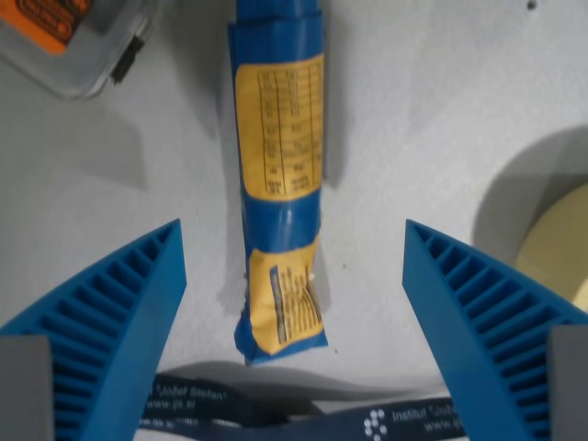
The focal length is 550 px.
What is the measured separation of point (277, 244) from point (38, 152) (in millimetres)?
107

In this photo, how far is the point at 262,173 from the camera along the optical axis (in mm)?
203

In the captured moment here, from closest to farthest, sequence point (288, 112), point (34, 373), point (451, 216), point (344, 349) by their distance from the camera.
point (34, 373) < point (288, 112) < point (451, 216) < point (344, 349)

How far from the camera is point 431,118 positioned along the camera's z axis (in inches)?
9.03

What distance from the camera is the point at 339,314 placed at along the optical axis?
26.6cm

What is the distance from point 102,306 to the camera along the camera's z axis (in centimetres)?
11.3

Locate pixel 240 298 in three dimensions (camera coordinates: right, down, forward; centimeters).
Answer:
(-2.7, 3.4, 26.0)

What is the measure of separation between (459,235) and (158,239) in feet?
0.510

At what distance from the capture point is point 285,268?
0.219m

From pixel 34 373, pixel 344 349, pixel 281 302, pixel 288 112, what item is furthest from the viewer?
pixel 344 349

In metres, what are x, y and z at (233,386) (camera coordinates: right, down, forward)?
(-0.032, 0.080, 0.280)

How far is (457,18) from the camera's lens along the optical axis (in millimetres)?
215

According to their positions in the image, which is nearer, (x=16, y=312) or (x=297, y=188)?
(x=297, y=188)

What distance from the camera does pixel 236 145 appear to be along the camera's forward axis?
23.1 cm

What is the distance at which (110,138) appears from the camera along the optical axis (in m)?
0.229

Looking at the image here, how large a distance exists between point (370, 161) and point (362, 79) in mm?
34

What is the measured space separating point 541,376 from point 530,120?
161 millimetres

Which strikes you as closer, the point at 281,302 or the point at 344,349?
the point at 281,302

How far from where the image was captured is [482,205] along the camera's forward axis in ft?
0.805

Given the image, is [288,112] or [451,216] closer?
[288,112]

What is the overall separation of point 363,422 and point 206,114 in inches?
6.49

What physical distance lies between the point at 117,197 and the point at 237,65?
8.5 centimetres

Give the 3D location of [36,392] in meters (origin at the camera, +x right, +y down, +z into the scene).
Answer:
(-0.040, 0.025, 0.085)
